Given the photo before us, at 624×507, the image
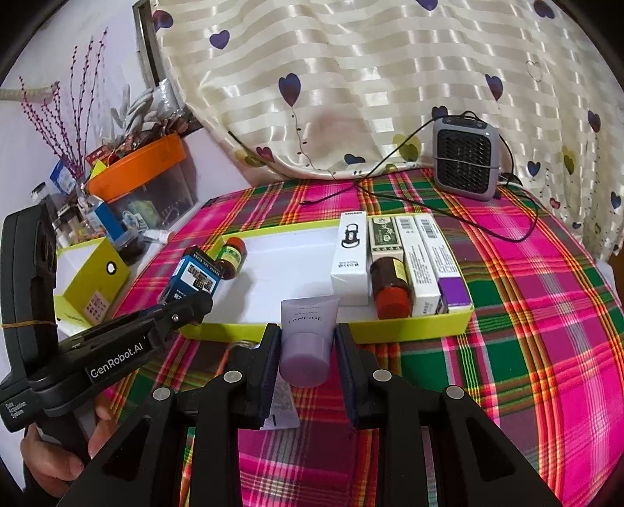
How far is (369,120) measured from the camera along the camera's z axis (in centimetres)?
40.4

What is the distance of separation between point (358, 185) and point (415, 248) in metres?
0.26

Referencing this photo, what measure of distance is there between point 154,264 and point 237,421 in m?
0.42

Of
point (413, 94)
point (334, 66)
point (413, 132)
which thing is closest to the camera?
point (334, 66)

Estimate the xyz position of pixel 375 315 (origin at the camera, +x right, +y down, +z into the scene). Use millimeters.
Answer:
(57, 42, 203)

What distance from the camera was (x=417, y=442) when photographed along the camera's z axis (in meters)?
0.05

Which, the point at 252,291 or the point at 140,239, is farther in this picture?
the point at 140,239

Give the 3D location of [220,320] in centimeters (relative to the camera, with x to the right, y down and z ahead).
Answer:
(-9.7, 5.6, 24.2)

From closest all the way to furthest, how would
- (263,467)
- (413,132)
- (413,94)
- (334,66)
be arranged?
1. (263,467)
2. (334,66)
3. (413,94)
4. (413,132)

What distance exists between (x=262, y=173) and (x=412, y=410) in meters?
0.54

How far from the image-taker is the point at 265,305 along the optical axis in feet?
0.80

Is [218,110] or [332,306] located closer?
[332,306]

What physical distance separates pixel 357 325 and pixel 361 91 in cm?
43.8

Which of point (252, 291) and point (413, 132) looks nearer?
point (252, 291)

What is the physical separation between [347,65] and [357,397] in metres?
0.51

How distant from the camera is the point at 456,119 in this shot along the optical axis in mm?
273

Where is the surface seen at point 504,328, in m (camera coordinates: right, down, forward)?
(0.173, 0.054, 0.157)

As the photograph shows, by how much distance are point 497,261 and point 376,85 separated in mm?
388

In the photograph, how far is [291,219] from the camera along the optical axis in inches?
14.95

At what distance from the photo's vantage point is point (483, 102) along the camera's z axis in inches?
11.90

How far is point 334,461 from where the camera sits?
122mm

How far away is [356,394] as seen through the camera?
7.3 centimetres

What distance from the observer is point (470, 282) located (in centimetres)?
20.7
